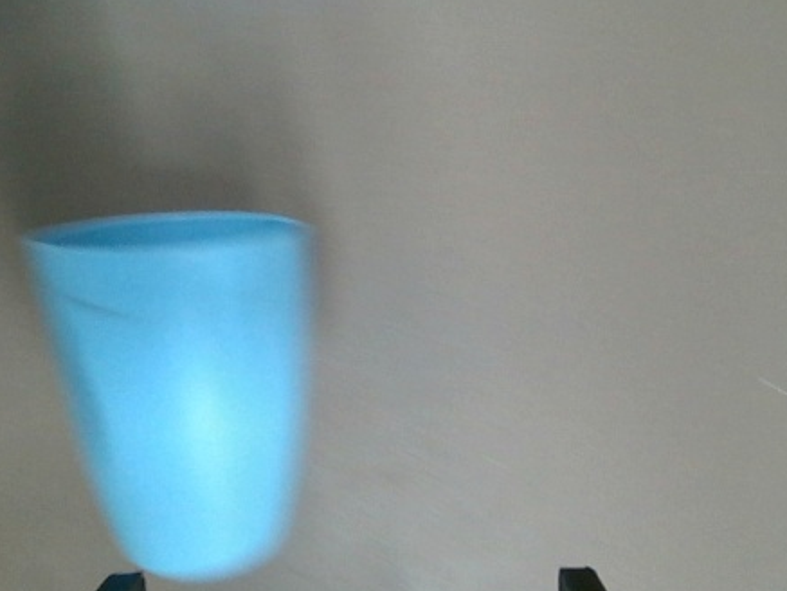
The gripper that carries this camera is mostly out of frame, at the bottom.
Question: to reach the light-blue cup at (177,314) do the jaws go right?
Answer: No

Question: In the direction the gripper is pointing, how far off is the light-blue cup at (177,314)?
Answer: 4.1 cm

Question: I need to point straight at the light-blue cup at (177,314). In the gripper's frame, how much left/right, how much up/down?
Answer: 5.2 cm left, 5.9 cm up

